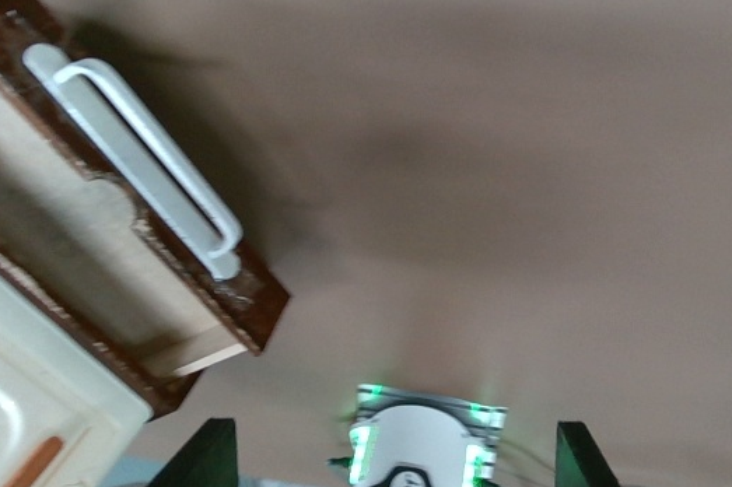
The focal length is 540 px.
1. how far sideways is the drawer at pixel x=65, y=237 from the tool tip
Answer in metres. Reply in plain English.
0.284 meters left or so.
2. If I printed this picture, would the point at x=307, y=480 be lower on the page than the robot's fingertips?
Yes.
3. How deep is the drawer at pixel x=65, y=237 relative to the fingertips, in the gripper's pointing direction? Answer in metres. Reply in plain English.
The drawer at pixel x=65, y=237 is 0.280 meters ahead.
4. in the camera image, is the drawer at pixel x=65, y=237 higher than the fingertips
Yes.
